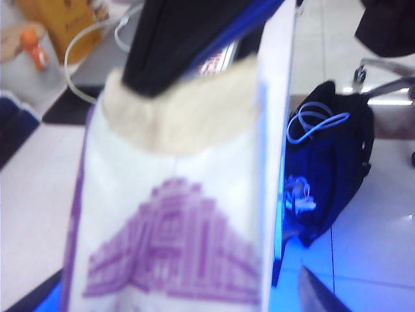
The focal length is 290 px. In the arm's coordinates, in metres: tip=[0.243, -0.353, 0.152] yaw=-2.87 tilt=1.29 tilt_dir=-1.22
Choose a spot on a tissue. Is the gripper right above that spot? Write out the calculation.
Tissue: at (182, 113)
Spot straight below the gripper: (184, 275)
Gap right in the image ~ 0.012 m
Gap up in the image ~ 0.021 m
Image right, in the arm's axes = (cos(yaw), sin(yaw)) = (cos(-2.87), sin(-2.87)) = (-0.963, -0.268)
Image up, in the arm's axes = (-sin(yaw), cos(yaw)) = (0.268, -0.963)
Move = gap right * image right + gap up * image up = 0.012 * (-0.963, -0.268) + 0.021 * (0.268, -0.963) = (-0.006, -0.023) m
Goal = tip + move = (0.243, -0.353) + (-0.006, -0.023) = (0.237, -0.376) m
Length of the move = sqrt((-0.006)**2 + (-0.023)**2) = 0.024 m
Lined up (within 0.02 m)? 0.024 >= 0.02, so no
